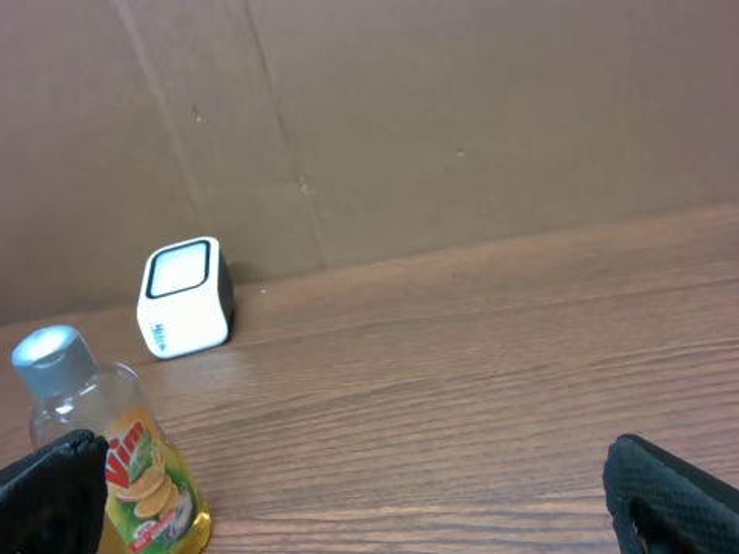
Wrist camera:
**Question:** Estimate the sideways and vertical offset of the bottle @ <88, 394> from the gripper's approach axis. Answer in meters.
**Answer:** left 0.145 meters, down 0.092 meters

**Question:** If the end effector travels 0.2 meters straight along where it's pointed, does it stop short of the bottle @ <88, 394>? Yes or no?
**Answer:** no

